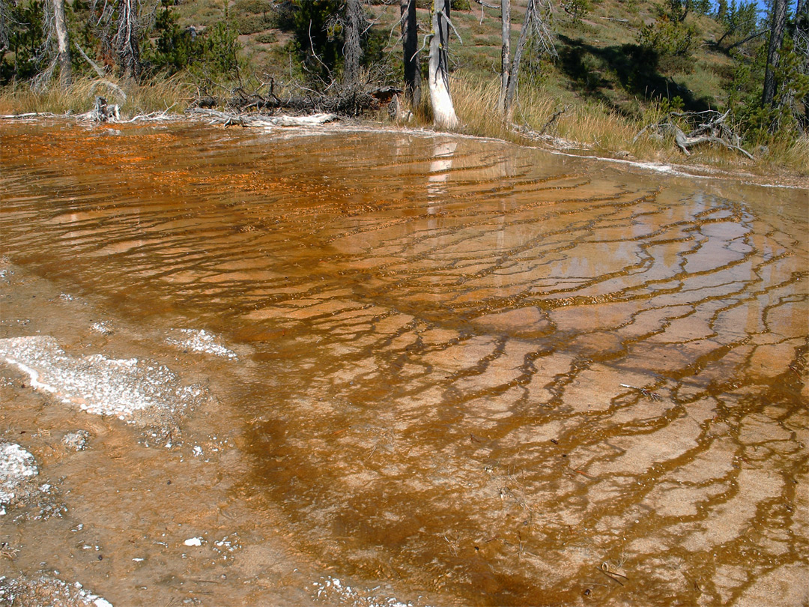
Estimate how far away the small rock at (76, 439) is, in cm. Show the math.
Edges: (61, 439), (88, 439)
True size ≈ 10.1 cm
Apparent size = 88 − 61 = 27 px
Focal length ≈ 650 px
Distance from the camera = focal length × true size / apparent size = 650 × 10.1 / 27 = 243.1 cm
